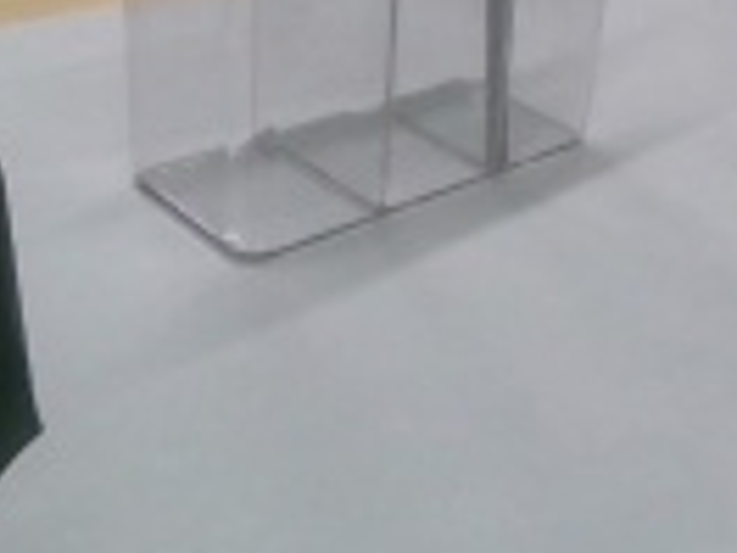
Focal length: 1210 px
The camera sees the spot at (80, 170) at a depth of 34 centimeters.
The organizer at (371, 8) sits 28 centimeters from the camera.
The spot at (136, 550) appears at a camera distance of 22 centimeters.
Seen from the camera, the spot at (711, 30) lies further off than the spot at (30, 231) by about 15 centimeters.
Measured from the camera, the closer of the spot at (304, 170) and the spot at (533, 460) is the spot at (533, 460).
